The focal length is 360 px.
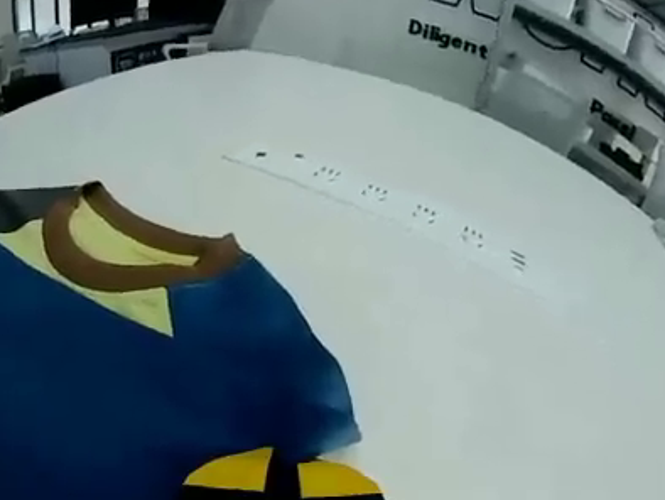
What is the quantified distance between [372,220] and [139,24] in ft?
8.731

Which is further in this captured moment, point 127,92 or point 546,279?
point 127,92

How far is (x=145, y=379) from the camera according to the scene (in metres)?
0.114

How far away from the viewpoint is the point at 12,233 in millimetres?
158

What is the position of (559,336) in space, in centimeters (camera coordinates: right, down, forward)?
(15.3, 5.1, 19.8)

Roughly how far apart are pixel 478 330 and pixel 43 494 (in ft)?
0.710

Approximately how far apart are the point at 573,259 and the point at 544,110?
1478 mm

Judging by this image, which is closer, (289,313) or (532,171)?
(289,313)

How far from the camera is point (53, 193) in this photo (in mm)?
199

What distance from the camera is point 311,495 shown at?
0.076 m

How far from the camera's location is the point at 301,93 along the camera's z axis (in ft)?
1.646

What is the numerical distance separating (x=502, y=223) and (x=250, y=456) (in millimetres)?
284

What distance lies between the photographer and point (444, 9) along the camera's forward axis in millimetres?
1863

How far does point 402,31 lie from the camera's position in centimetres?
204.0

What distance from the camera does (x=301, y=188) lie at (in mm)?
265

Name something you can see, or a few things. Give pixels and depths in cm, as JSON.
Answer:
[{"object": "white table", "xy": [527, 375], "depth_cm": 16.6}, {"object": "white power strip", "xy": [392, 193], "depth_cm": 28.7}, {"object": "brown collar", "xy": [130, 244], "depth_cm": 17.6}]

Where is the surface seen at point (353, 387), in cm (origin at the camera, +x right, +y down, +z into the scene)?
(1.0, 5.7, 14.3)

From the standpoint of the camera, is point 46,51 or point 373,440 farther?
point 46,51
